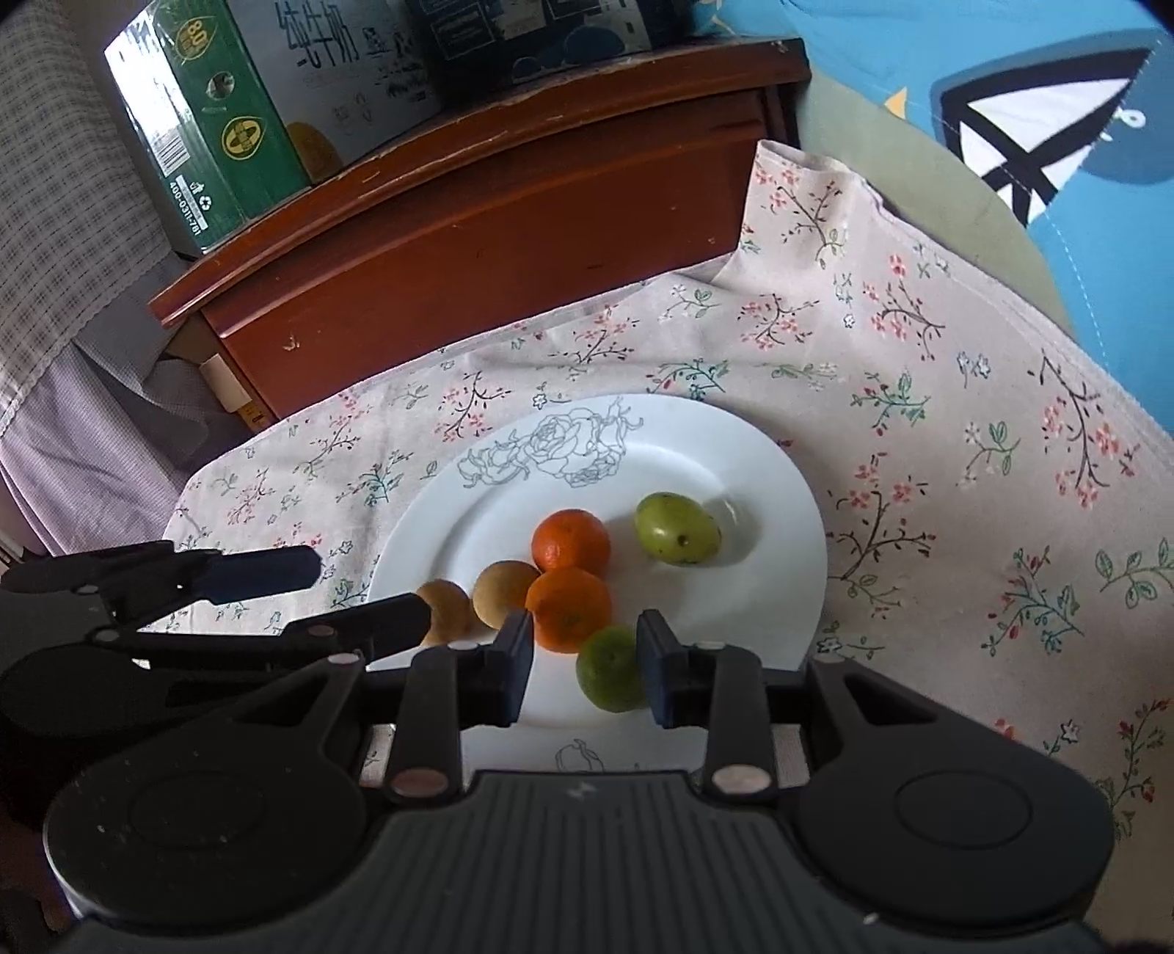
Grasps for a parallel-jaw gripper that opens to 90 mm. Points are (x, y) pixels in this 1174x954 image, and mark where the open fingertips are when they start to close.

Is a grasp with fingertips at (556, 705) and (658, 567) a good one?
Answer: No

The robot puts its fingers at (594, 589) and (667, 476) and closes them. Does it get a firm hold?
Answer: No

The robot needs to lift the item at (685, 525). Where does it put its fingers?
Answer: [[643, 587], [714, 509]]

